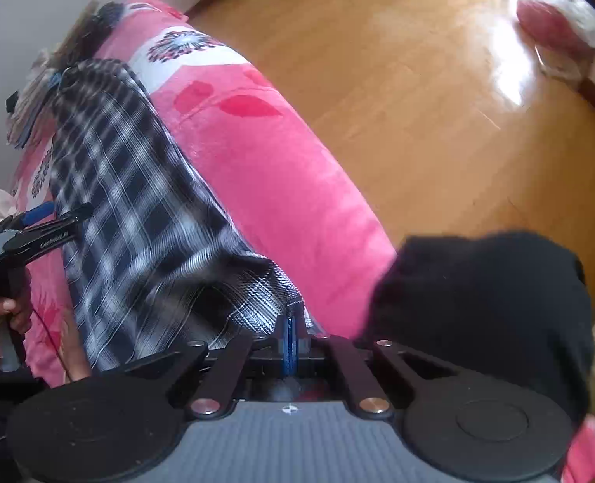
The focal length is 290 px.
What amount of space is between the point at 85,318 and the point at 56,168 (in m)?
0.333

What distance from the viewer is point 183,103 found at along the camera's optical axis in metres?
0.266

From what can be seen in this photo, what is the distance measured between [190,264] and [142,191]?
110mm

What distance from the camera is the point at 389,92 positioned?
0.713 m

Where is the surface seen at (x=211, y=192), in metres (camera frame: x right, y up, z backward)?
(-0.068, 0.040, -0.222)

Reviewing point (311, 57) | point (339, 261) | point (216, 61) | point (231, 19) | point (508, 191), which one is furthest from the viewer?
point (231, 19)

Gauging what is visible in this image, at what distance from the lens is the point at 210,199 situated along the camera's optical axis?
0.215m

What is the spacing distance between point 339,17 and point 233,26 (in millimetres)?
565

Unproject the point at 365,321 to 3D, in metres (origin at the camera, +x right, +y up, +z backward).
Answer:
(0.043, -0.050, -0.174)

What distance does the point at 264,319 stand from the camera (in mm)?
171

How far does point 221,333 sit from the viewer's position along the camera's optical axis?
0.597 feet

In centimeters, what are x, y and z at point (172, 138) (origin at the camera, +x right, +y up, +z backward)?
(-12.2, 10.2, -25.4)

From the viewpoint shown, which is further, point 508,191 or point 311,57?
point 311,57

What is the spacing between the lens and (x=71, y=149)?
37.4 centimetres

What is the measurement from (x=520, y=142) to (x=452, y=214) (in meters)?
0.297

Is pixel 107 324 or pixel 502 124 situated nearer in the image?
pixel 107 324

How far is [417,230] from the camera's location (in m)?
0.617

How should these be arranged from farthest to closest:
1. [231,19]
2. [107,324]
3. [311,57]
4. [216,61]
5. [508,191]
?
[231,19], [311,57], [508,191], [216,61], [107,324]

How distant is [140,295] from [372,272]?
0.188 m

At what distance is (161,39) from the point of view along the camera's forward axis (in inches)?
13.68

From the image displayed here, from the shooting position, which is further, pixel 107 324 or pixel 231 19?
pixel 231 19

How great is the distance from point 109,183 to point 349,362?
0.331m

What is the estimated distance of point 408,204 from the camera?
2.090ft
